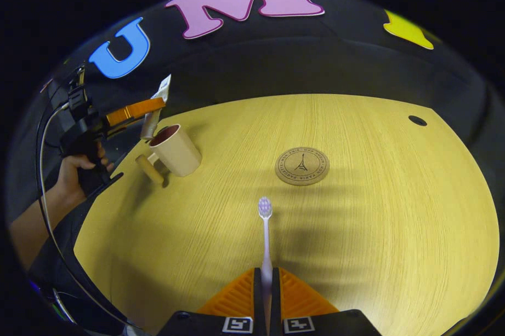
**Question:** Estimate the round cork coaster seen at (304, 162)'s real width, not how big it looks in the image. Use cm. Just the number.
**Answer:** 9.4

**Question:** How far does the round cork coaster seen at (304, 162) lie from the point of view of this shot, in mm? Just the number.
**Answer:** 297

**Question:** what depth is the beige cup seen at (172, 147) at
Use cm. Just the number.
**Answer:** 29.1

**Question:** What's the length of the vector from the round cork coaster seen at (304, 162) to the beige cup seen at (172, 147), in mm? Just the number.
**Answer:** 245

